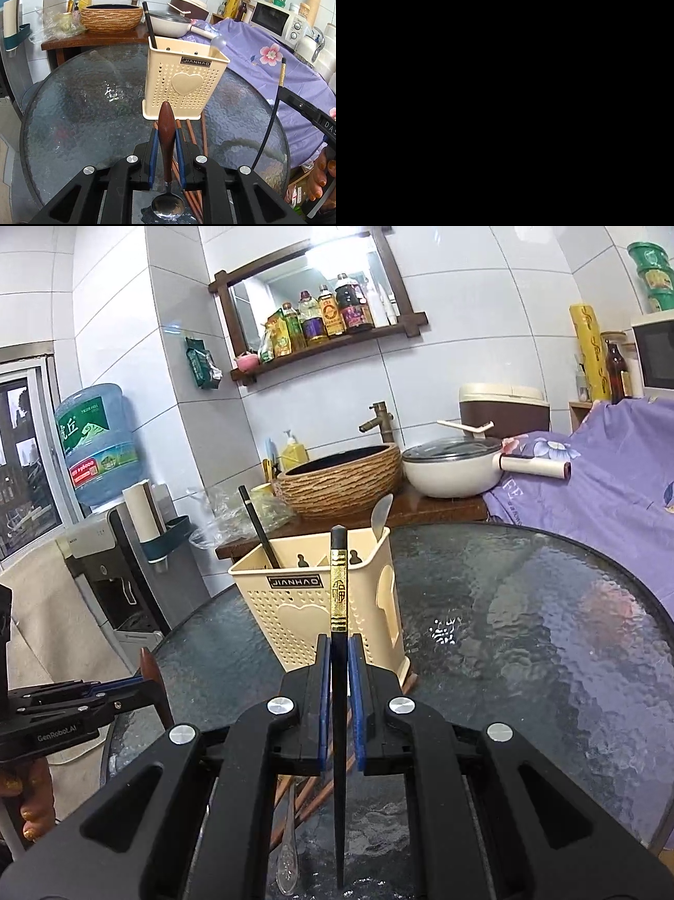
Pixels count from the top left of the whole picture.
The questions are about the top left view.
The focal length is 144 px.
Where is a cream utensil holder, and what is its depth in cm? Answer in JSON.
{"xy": [184, 78], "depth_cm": 24.1}
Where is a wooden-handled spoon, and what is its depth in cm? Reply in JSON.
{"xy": [166, 131], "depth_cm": 11.4}
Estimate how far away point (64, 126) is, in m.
0.232
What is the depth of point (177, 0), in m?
0.852
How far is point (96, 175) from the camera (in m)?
0.065
